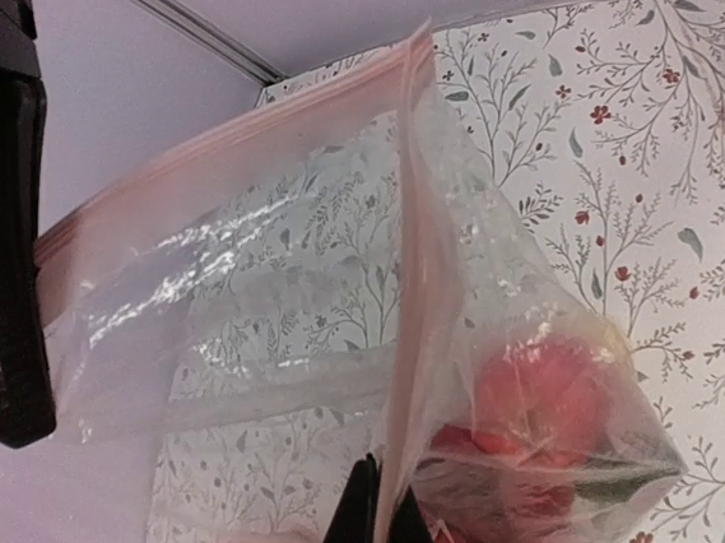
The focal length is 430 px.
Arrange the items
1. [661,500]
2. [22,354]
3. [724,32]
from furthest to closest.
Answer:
[724,32], [661,500], [22,354]

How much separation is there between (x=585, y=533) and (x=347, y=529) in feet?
0.889

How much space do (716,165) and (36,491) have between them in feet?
2.913

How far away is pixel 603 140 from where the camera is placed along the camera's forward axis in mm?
313

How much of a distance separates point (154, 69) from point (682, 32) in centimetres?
70.6

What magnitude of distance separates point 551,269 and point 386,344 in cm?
15.6

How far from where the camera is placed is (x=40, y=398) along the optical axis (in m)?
0.077

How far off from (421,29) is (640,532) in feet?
2.026

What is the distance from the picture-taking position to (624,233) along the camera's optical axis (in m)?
0.286

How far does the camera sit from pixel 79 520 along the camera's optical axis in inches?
20.21

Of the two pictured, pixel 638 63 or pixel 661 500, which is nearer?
pixel 661 500

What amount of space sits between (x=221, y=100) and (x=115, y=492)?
0.683m

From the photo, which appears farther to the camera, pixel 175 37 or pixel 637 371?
pixel 175 37

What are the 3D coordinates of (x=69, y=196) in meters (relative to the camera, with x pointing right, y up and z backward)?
(-0.416, 0.101, -0.514)

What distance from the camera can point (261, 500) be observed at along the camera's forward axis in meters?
0.443

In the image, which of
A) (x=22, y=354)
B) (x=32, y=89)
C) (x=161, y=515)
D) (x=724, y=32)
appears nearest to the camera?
(x=32, y=89)

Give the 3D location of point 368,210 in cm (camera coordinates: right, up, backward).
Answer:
(0.6, 6.1, -43.4)

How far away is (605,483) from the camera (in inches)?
9.47

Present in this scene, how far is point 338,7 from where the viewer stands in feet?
1.780

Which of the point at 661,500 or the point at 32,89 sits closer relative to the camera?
the point at 32,89

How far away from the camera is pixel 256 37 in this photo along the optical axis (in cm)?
64.4

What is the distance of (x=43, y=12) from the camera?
0.436 m

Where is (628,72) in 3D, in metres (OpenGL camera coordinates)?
(0.236, 0.176, -0.308)
